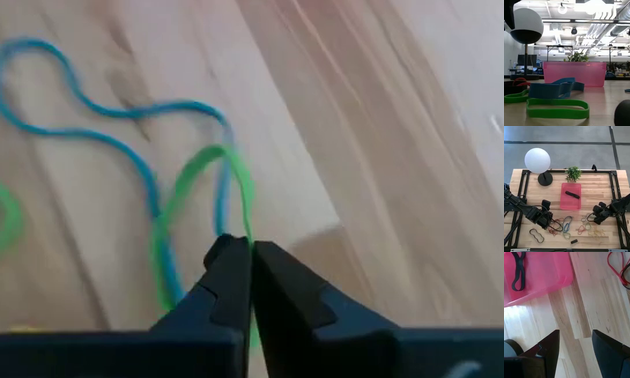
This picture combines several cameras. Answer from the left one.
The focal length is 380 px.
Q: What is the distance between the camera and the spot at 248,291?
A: 0.072 m.
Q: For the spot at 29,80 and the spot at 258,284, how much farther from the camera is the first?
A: 0.049 m.
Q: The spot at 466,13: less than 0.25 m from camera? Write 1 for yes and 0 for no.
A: 1
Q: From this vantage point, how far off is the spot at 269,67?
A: 0.138 m.
